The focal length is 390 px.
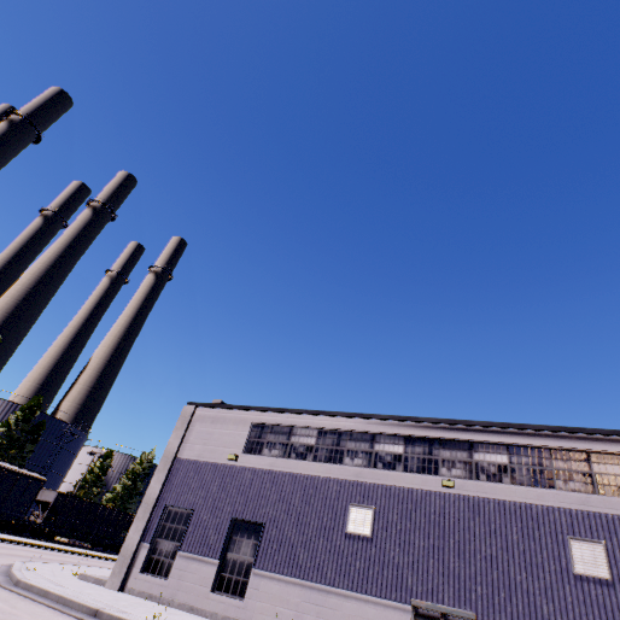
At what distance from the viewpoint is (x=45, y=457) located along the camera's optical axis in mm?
57004

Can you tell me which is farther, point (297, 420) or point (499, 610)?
point (297, 420)

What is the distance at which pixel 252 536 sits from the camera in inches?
625

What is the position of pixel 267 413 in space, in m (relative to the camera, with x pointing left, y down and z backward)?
(1.96, 5.08, -18.90)

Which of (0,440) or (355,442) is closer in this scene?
(355,442)

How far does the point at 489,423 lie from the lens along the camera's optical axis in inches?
582

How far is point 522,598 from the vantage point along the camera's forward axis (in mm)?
11636

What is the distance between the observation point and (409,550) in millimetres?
13470

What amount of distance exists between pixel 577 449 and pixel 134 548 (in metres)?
18.0

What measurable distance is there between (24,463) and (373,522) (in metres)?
54.8

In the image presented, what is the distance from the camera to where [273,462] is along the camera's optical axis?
17271mm

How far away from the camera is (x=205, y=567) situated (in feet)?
51.5

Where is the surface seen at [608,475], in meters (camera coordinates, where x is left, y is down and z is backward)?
(-10.19, 5.73, -12.66)

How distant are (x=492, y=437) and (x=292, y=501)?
27.3 feet

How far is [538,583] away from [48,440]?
210 feet

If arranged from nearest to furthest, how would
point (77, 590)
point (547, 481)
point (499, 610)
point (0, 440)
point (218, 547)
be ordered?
point (499, 610)
point (547, 481)
point (77, 590)
point (218, 547)
point (0, 440)

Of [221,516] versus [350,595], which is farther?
[221,516]

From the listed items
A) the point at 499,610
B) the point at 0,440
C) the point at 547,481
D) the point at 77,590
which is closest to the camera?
the point at 499,610

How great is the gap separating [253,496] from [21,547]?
25.7 m

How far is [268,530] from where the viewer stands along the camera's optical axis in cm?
1565

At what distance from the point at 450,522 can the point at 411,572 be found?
2057mm

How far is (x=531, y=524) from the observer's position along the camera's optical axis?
41.3ft

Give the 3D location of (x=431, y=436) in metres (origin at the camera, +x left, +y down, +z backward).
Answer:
(-4.96, 5.19, -15.46)
